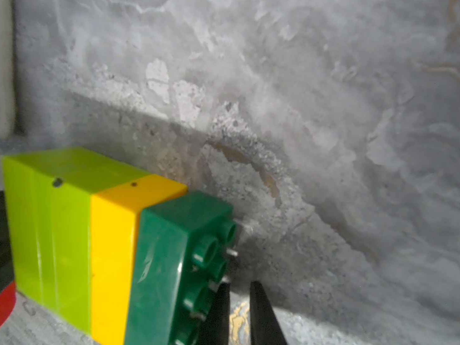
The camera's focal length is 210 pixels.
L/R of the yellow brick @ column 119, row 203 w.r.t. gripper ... Left
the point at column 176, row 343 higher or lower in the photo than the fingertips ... Lower
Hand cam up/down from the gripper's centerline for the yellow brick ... Up
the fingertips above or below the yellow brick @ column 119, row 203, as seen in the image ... Below
